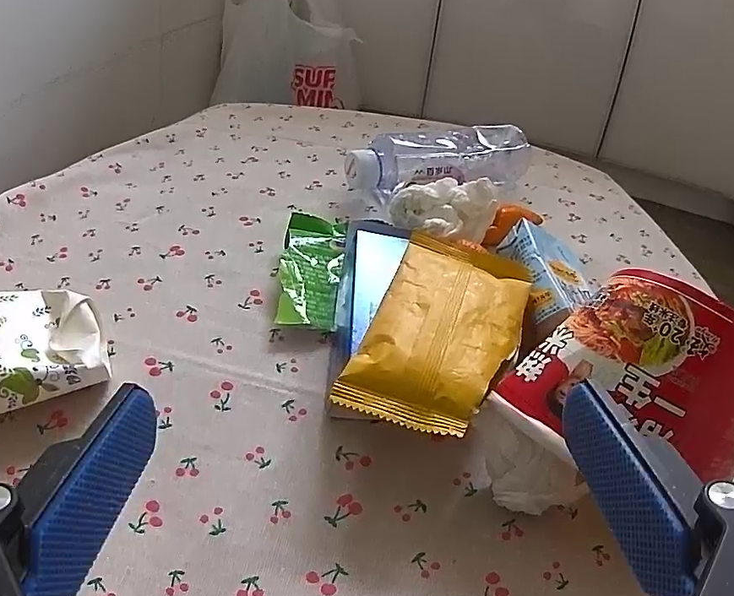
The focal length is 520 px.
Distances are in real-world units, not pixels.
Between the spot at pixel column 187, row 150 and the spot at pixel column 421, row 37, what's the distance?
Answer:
677 millimeters
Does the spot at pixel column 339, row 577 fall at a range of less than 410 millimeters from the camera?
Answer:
yes
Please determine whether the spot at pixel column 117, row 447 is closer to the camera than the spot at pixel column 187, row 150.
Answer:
yes
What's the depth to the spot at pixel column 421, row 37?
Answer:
948 millimeters
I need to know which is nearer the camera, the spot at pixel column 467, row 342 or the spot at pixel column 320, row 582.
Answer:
the spot at pixel column 320, row 582
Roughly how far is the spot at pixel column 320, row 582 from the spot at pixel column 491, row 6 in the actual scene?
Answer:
1005 millimeters
